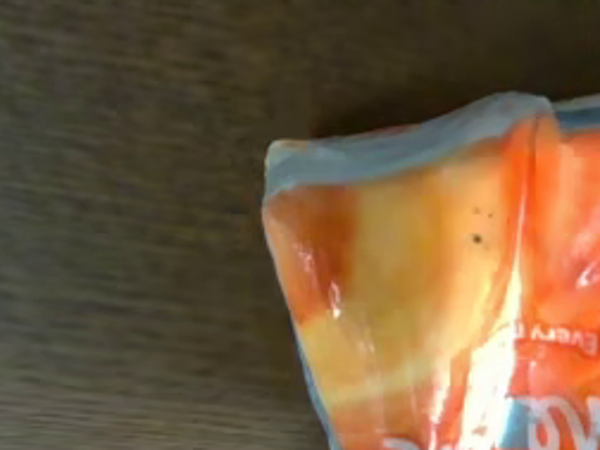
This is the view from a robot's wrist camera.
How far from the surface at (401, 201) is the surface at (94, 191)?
1.7 inches.
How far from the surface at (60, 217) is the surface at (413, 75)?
1.9 inches.
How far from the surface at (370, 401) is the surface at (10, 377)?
2.1 inches.
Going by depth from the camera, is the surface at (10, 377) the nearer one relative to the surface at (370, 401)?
No.
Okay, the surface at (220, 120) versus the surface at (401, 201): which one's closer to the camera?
The surface at (401, 201).
